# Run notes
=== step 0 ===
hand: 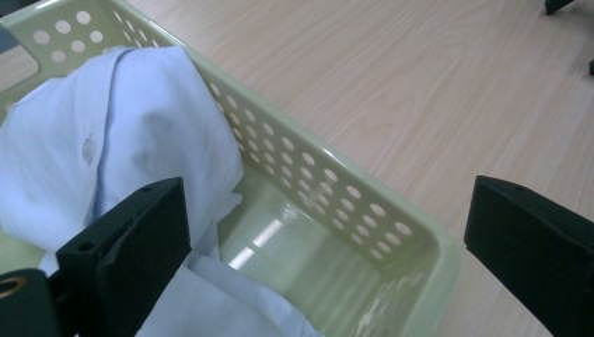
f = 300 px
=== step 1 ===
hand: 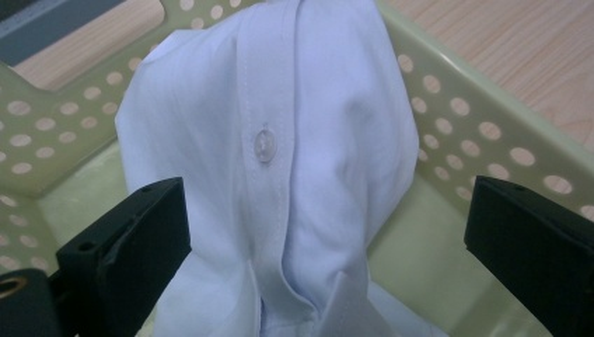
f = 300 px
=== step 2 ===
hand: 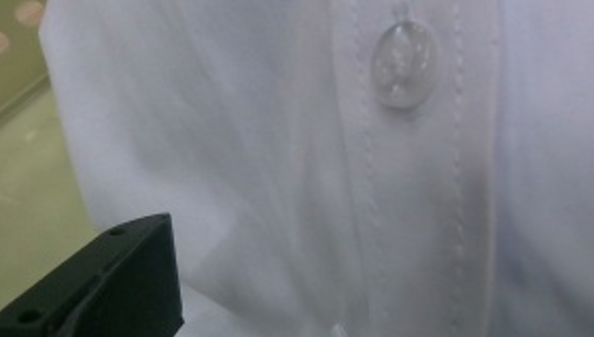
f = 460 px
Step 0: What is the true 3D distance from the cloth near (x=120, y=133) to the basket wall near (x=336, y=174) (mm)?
Approximately 108 mm.
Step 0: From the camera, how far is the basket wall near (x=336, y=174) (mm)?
Depth: 158 mm.
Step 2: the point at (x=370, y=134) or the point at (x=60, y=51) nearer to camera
Going with the point at (x=370, y=134).
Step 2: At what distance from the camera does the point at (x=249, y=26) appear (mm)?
Looks like 82 mm.
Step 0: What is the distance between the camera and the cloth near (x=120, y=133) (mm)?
Roughly 143 mm.
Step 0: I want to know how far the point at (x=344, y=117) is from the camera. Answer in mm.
Roughly 268 mm from the viewpoint.
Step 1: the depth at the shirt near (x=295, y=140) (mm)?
99 mm or so.
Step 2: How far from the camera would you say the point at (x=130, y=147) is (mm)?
It's roughly 105 mm from the lens.
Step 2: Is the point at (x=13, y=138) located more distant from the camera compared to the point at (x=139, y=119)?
yes
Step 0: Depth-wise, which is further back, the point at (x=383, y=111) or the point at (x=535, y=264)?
Looks like the point at (x=383, y=111).
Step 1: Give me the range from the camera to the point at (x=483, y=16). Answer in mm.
It's 228 mm away.
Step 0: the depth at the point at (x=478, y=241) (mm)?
Estimated at 87 mm.
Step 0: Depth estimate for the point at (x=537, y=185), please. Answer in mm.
Maybe 242 mm.
